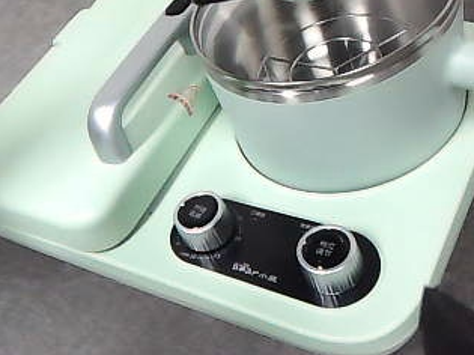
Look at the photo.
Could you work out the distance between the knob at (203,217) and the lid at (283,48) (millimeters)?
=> Around 120 millimeters.
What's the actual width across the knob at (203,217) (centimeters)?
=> Approximately 3.4 centimeters.
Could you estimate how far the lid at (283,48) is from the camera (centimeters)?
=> It's about 43.4 centimeters away.
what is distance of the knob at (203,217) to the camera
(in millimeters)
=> Close to 410 millimeters.
